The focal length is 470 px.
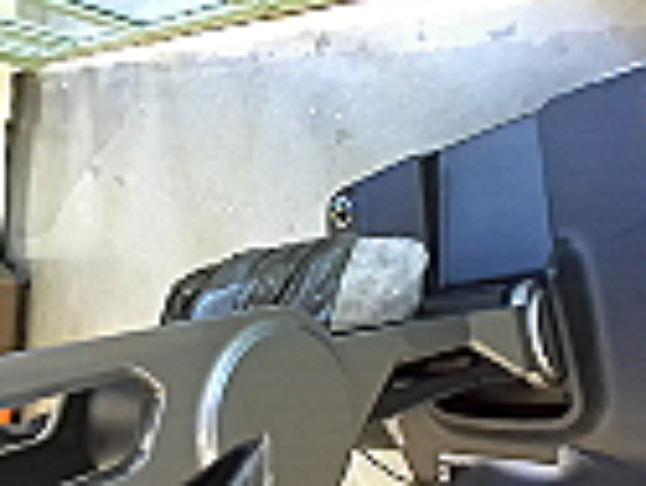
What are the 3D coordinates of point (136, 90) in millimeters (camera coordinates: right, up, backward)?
(-868, 717, -2244)

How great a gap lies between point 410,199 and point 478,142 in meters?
0.14

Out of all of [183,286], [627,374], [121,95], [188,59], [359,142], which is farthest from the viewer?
[121,95]

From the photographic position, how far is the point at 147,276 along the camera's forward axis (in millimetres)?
2130

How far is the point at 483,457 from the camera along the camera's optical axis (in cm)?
56.0

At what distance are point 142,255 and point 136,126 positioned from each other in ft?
2.00

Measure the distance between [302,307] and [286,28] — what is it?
45.61 inches

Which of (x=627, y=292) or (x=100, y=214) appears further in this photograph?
(x=100, y=214)

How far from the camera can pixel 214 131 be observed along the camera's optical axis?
5.626ft

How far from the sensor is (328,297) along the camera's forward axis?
0.49m

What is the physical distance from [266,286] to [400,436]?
0.31 metres

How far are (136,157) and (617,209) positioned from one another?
2.13 meters

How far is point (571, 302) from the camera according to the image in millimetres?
530

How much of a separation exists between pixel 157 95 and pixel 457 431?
195.2 cm

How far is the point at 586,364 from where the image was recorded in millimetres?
512

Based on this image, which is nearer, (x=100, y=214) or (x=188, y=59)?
(x=188, y=59)

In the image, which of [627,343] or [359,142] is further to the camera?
[359,142]

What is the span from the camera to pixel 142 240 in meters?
2.18

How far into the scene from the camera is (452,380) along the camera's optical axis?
42.5 centimetres

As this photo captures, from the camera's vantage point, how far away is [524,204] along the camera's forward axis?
622mm

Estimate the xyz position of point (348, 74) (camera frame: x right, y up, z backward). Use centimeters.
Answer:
(6.9, 43.8, -121.4)

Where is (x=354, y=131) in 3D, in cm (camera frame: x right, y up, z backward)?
(8.1, 28.6, -119.6)

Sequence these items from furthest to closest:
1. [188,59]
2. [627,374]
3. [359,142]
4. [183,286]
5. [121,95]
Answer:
[121,95]
[188,59]
[359,142]
[183,286]
[627,374]
